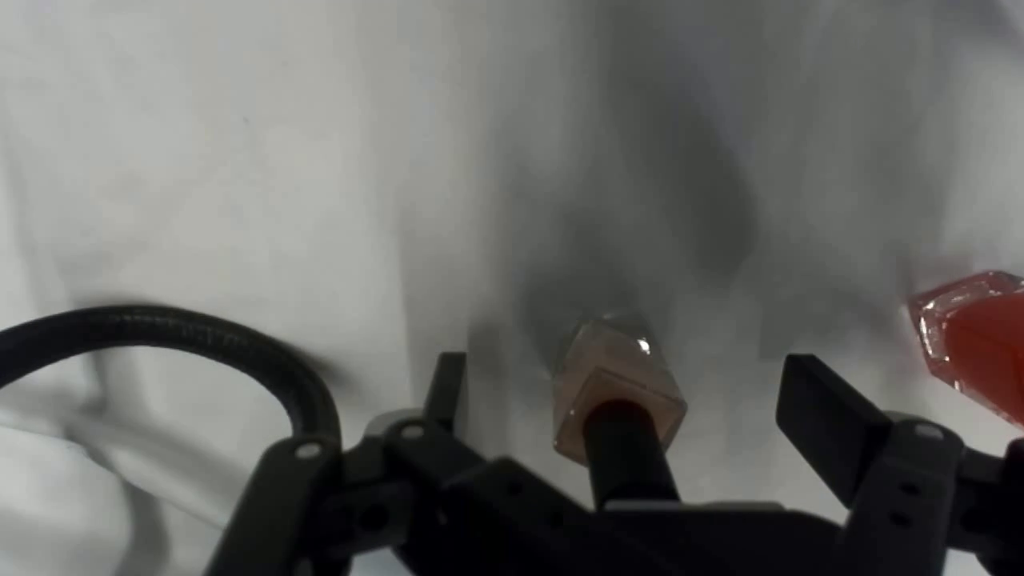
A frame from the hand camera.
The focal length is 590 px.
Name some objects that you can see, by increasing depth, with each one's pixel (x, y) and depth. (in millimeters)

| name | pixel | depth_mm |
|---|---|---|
| clear plastic bottle | [602, 360] | 155 |
| red plastic bottle | [970, 330] | 159 |

